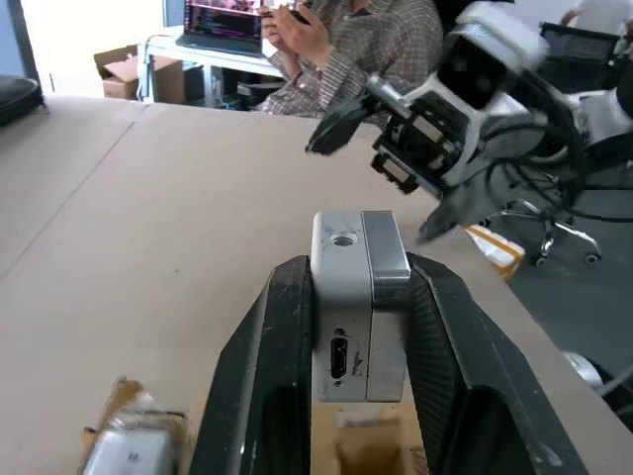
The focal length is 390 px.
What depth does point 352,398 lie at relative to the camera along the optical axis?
96 millimetres

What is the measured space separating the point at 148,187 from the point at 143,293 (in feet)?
0.518

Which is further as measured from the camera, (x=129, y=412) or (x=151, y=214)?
(x=151, y=214)

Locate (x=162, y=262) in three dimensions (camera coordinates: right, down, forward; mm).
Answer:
(-115, 17, 290)

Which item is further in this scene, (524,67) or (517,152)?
(517,152)

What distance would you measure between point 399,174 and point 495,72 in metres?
0.079

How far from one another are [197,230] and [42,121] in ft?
1.043

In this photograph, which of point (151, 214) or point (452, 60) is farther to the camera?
point (151, 214)

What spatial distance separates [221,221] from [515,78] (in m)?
0.248

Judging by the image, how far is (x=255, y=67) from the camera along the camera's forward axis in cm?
129.5

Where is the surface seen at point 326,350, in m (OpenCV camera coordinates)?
(0.002, 0.025, 0.089)

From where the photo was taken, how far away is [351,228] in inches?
3.91

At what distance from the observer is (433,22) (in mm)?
936

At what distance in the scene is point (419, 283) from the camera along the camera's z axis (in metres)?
0.081

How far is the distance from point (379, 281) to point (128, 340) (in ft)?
0.644

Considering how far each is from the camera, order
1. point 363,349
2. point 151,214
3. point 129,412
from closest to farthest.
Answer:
point 363,349 < point 129,412 < point 151,214

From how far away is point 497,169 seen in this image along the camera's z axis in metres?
0.299

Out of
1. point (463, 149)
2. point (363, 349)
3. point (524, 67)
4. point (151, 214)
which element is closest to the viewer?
point (363, 349)

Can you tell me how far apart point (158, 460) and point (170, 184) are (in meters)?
0.304

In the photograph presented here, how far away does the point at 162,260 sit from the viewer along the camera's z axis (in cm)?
29.1

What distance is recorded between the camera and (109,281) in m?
0.266

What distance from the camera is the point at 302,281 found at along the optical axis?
0.264 feet

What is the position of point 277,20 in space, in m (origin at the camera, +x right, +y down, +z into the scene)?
(-0.100, -0.566, 0.990)
